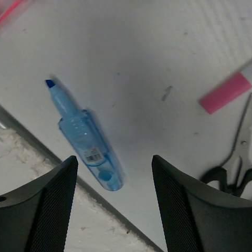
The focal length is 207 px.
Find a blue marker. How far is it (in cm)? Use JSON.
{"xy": [83, 137], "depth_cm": 16.1}
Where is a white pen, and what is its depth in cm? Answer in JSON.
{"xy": [238, 78], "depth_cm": 12.9}
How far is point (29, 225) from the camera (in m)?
0.065
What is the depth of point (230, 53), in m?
0.126
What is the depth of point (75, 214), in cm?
22.8
